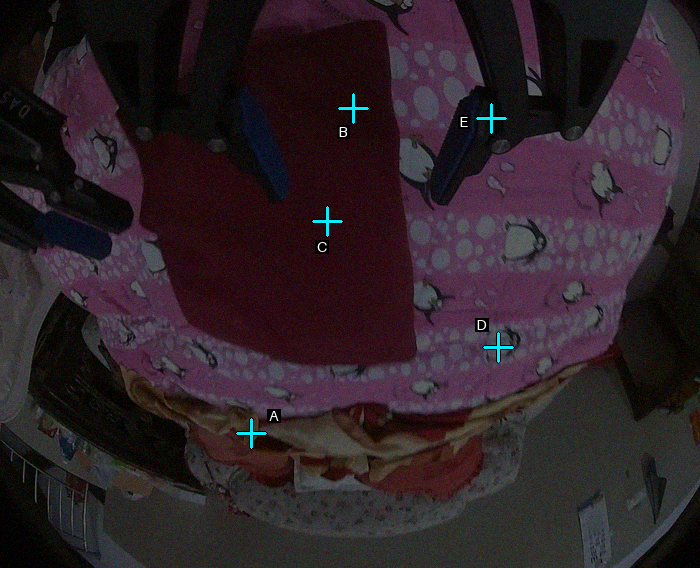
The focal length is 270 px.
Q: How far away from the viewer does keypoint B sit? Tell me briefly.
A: The estimated depth of keypoint B from the camera is 0.120m.
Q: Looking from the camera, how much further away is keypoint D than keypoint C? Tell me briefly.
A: The difference in camera distance, keypoint D minus keypoint C, is 0.145m.
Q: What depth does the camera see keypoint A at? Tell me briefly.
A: The depth of keypoint A is 0.393m.
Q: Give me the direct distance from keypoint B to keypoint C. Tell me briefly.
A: Keypoint B and keypoint C are 0.066m apart.
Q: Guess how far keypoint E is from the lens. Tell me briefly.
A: Seen from the camera, keypoint E lies at a depth of 0.062m.
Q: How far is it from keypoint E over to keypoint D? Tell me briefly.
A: The actual distance between keypoint E and keypoint D is close to 0.305m.
